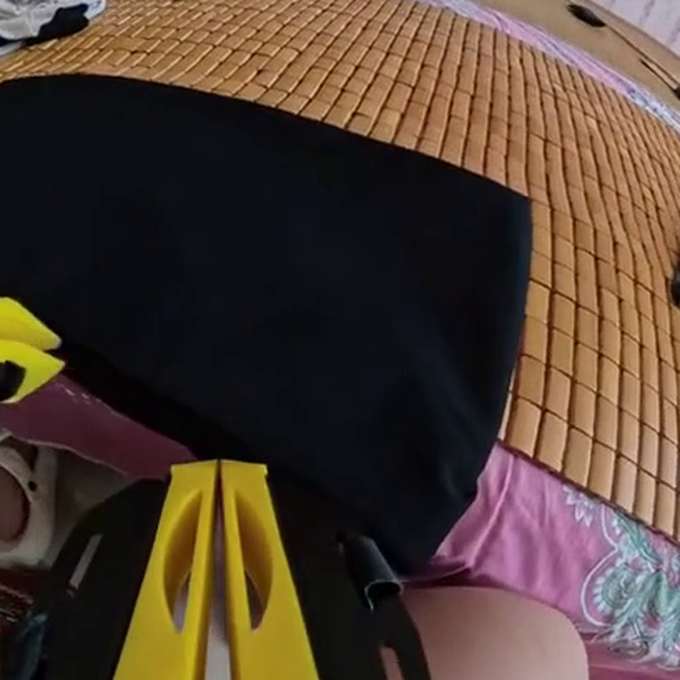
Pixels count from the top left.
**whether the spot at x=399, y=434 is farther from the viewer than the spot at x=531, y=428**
No.

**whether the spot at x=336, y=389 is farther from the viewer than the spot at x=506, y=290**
No.

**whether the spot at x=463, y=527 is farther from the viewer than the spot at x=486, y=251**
No.

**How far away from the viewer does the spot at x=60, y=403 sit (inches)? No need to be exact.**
13 inches or so.

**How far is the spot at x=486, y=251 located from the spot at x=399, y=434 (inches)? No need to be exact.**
Best guess: 7 inches.

